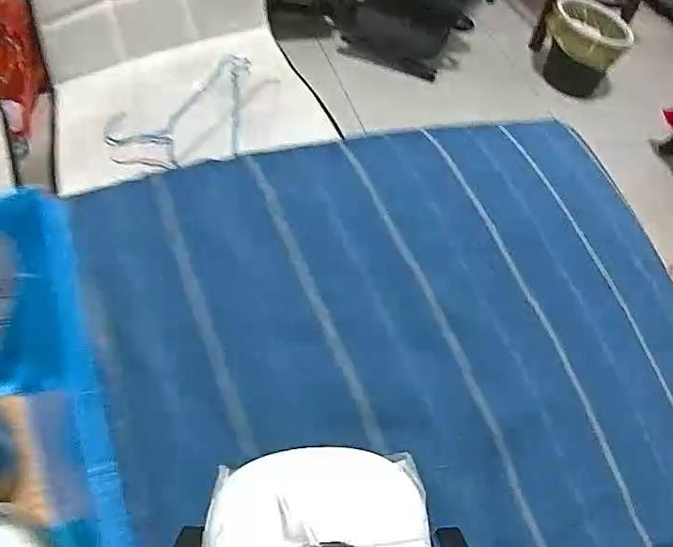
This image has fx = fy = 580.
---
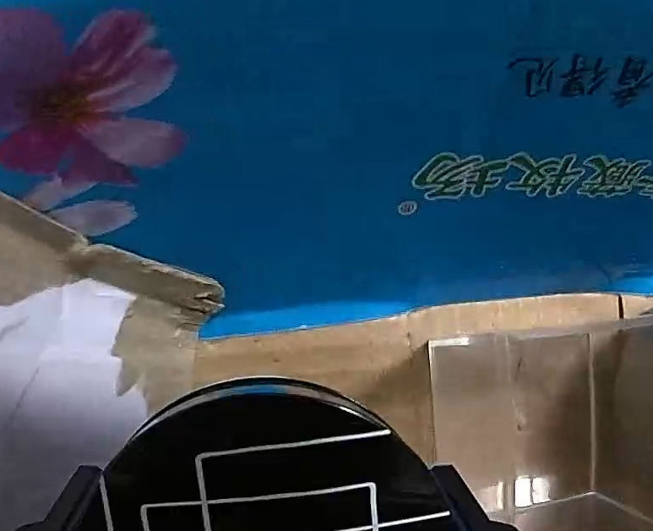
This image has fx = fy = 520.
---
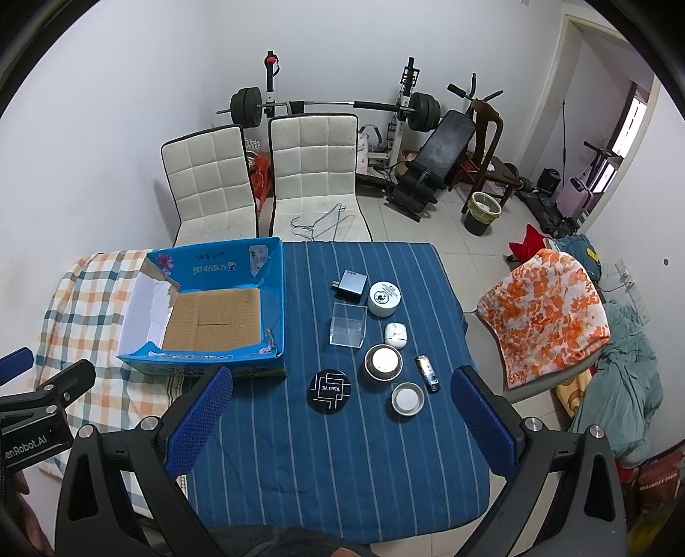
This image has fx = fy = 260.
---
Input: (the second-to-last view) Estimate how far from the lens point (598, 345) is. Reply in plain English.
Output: Approximately 6.5 inches.
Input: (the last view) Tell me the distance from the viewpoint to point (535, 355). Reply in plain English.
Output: Looks like 25.5 inches.
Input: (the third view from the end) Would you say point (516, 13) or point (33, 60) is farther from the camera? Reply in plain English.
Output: The farther one is point (516, 13).
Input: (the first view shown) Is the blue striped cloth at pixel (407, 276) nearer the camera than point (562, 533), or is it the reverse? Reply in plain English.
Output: Point (562, 533) is nearer the lens.
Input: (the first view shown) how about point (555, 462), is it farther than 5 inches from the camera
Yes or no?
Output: Yes
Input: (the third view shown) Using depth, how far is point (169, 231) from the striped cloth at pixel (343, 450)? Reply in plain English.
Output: They're about 56.1 inches apart.
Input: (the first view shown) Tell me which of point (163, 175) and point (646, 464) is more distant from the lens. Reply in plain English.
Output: That's point (163, 175).
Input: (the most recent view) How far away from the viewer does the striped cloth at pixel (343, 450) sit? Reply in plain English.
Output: About 16.0 inches.
